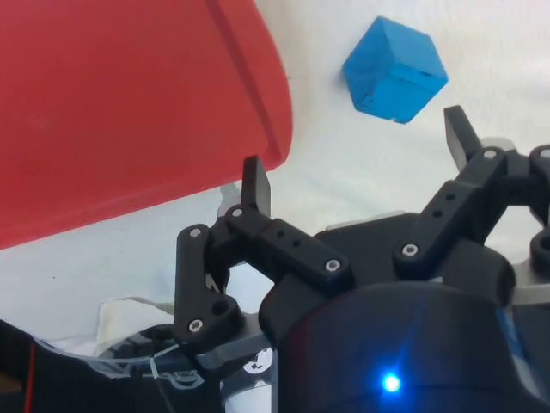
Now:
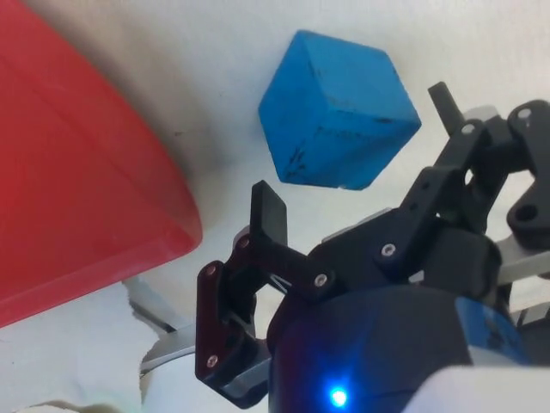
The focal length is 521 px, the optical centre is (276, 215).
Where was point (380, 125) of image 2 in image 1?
[423, 76]
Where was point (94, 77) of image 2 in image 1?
[264, 29]
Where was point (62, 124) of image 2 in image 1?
[223, 61]
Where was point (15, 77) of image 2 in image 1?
[208, 27]
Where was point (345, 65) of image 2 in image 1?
[405, 39]
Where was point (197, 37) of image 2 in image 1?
[317, 14]
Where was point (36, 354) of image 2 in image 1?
[140, 247]
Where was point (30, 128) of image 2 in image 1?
[204, 62]
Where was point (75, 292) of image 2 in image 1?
[191, 190]
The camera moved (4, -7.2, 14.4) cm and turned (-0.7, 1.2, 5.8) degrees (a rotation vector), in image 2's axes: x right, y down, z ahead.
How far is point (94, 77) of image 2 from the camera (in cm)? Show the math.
Match in image 1: (264, 29)
Lens distortion: small
With the camera's turn undone = (264, 29) rotated by (0.7, -1.2, -5.8) degrees = (234, 24)
Disparity in x = 234 − 94 = 140 px
Pixels from centre = 234 − 276 = -42 px
Depth = (focal length × move right − pixels from centre × move ahead) / disparity = (521 × 4 − (-42) × 14.4) / 140 = (2084 − (-604.8)) / 140 = 2688.8 / 140 = 19.2 cm
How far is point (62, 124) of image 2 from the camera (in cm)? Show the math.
Match in image 1: (223, 61)
Lens distortion: small
With the camera's turn undone = (223, 61) rotated by (0.7, -1.2, -5.8) degrees = (196, 60)
Disparity in x = 196 − 62 = 134 px
Pixels from centre = 196 − 276 = -80 px
Depth = (focal length × move right − pixels from centre × move ahead) / disparity = (521 × 4 − (-80) × 14.4) / 134 = (2084 − (-1152)) / 134 = 3236 / 134 = 24.1 cm
